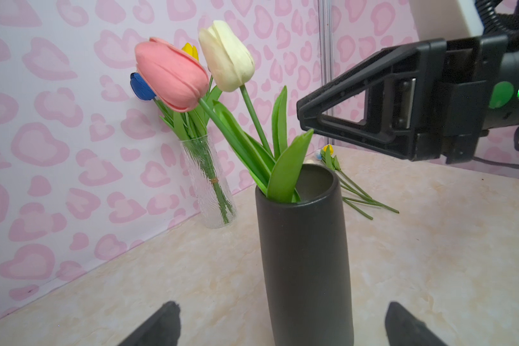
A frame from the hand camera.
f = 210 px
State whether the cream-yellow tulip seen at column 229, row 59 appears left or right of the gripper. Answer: Left, I think.
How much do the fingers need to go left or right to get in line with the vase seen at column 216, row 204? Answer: Should be 14.0 centimeters to the left.
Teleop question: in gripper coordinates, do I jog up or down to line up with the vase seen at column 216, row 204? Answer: It's down in the gripper's frame.
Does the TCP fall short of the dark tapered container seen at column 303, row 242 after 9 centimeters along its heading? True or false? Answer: False.
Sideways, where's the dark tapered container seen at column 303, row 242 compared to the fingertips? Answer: Around 1.9 centimeters to the right.
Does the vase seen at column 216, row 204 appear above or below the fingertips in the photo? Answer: The vase seen at column 216, row 204 appears above the fingertips in the photo.
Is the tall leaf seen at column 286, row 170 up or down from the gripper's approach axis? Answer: Go up.
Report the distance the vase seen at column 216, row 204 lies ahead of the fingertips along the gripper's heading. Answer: That'd be 36.8 centimeters.
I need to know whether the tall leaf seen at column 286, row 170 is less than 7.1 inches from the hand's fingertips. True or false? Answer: True.
